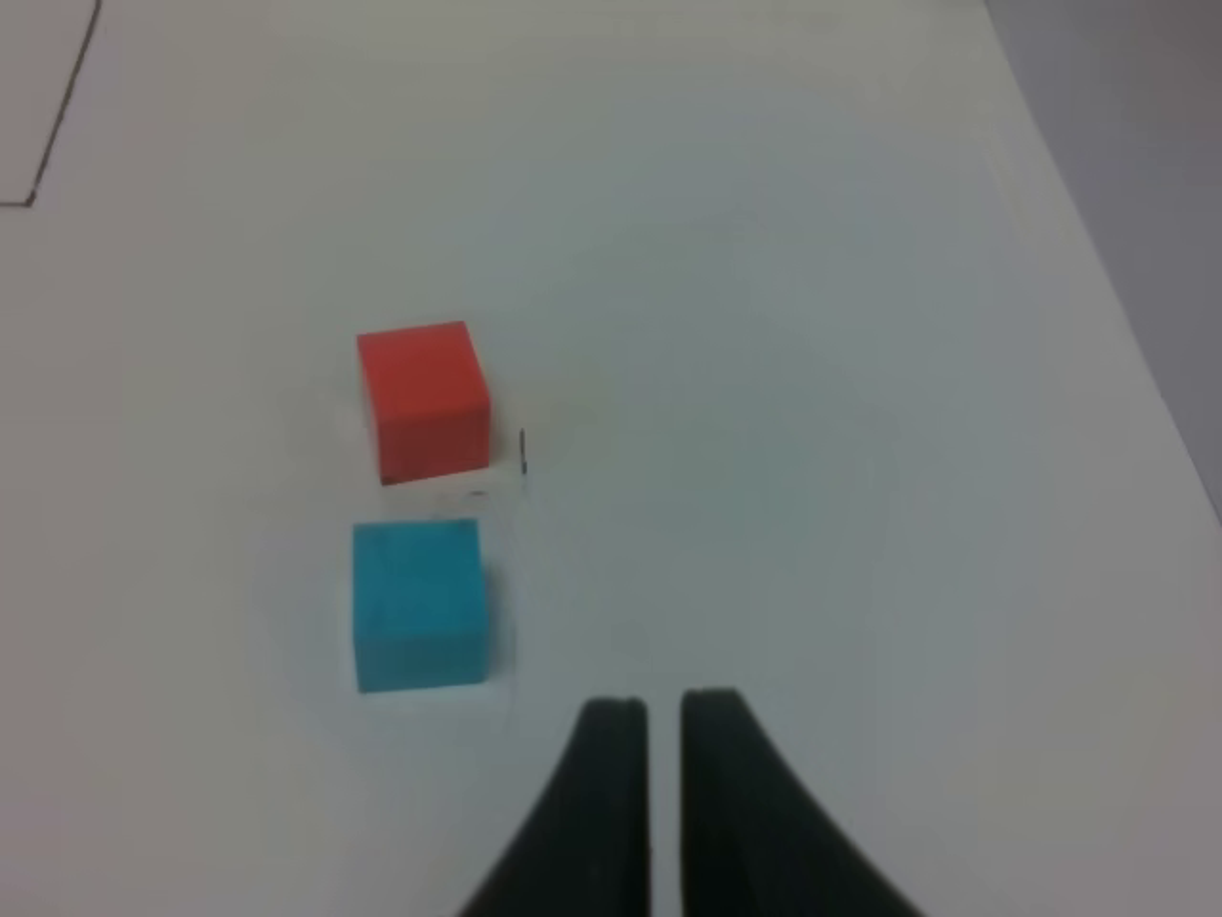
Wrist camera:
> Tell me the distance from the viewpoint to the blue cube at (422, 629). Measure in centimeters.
35.5 centimeters
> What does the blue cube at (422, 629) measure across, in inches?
1.6 inches
